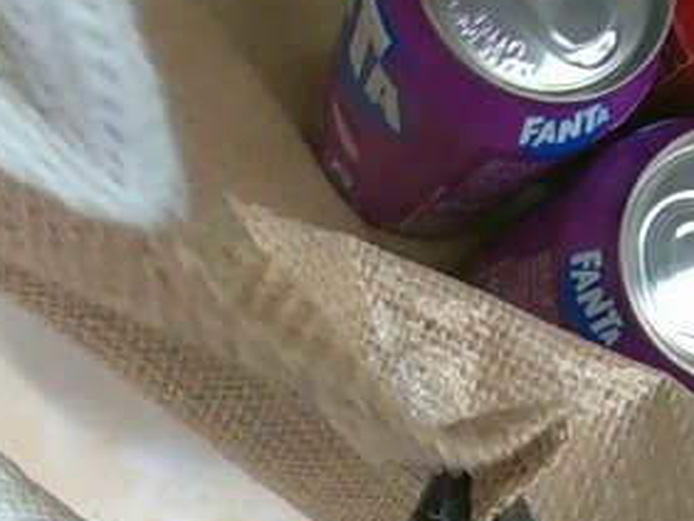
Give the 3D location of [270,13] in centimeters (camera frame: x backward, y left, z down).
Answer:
(-29.2, 2.1, -7.0)

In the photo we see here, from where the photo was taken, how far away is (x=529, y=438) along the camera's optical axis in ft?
0.455

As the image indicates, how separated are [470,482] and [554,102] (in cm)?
8.0

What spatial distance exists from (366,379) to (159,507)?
0.148 metres

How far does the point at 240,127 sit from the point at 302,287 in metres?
0.136

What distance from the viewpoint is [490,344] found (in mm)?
143

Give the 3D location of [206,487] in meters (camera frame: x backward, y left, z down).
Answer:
(-0.271, 0.039, 0.064)

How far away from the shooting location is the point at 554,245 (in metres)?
0.196

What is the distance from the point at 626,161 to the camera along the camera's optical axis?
7.36 inches

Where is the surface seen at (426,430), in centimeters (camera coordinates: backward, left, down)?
(-13.8, -1.1, 2.5)

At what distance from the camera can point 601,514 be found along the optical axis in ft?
0.466

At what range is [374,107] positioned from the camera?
0.212m

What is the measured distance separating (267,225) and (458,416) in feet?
0.127

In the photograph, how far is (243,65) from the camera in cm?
28.5

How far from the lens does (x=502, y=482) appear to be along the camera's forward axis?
0.452 feet

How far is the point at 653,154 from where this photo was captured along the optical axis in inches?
7.24

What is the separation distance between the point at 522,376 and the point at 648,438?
0.022m
